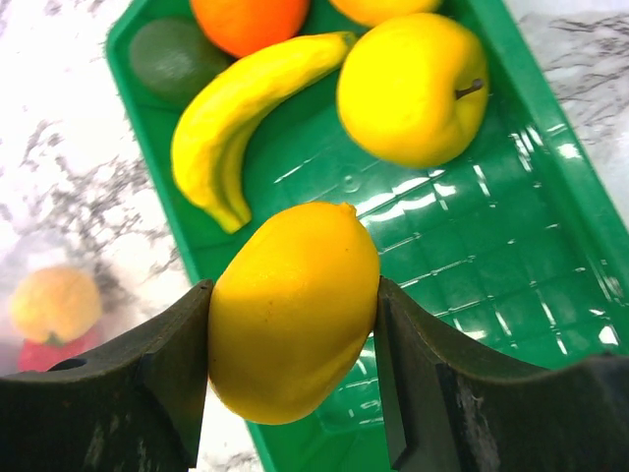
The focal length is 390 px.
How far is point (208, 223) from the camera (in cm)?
30.0
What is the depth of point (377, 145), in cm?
19.3
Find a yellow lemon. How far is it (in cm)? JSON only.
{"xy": [293, 302], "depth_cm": 11.4}
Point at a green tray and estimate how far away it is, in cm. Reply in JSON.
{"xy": [505, 240], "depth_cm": 22.7}
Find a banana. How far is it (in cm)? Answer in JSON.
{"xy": [217, 125], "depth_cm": 24.4}
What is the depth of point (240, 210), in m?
0.309
